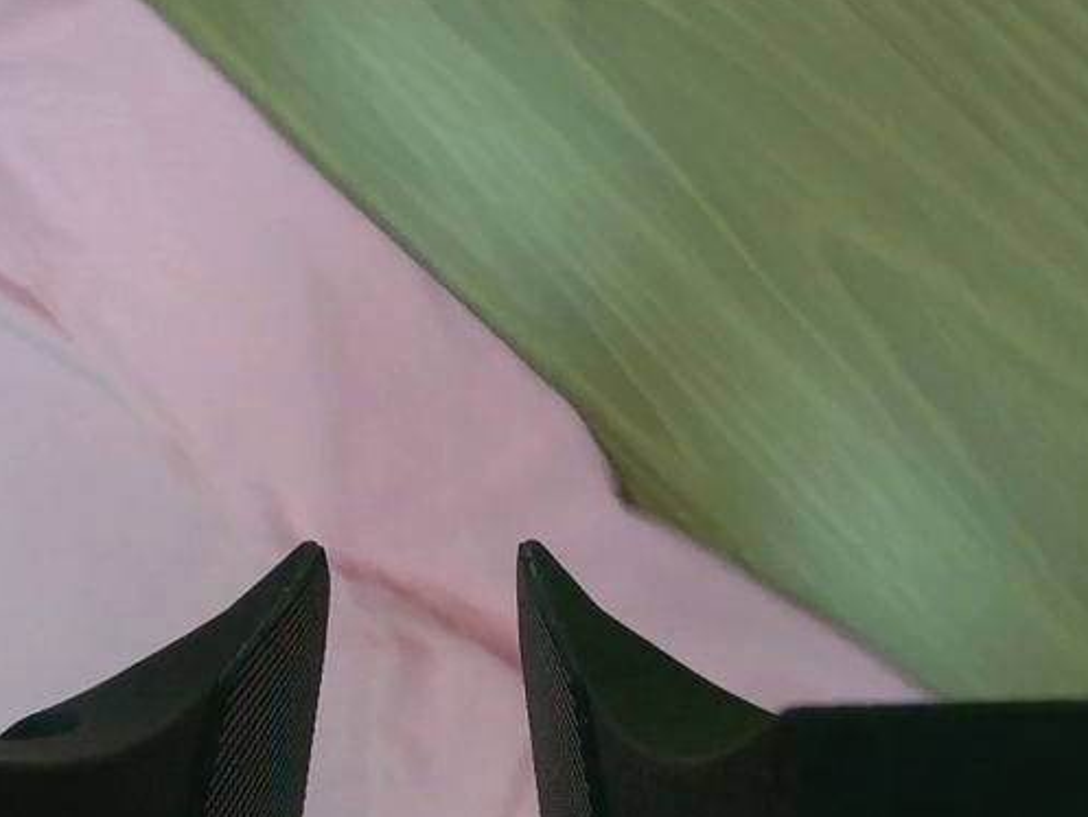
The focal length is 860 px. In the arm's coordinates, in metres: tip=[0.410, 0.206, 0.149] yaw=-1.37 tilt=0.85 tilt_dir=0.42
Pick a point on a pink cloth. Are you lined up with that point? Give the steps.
Pink cloth: pixel (5, 104)
Going straight down, the gripper lands at: (529, 490)
Error right in the image ≈ -0.193 m
Error up in the image ≈ 0.139 m
Image right, in the arm's axes = (cos(yaw), sin(yaw)) = (cos(-1.37), sin(-1.37)) = (0.199, -0.980)
Image up, in the arm's axes = (-sin(yaw), cos(yaw)) = (0.980, 0.199)
Move = error right * image right + error up * image up = -0.193 * (0.199, -0.980) + 0.139 * (0.980, 0.199) = (0.098, 0.217) m
Target = tip + move = (0.410, 0.206) + (0.098, 0.217) = (0.508, 0.423) m
Length of the move = sqrt(0.098^2 + 0.217^2) = 0.238 m
Lined up (within 0.02 m)? 0.238 >= 0.02, so no
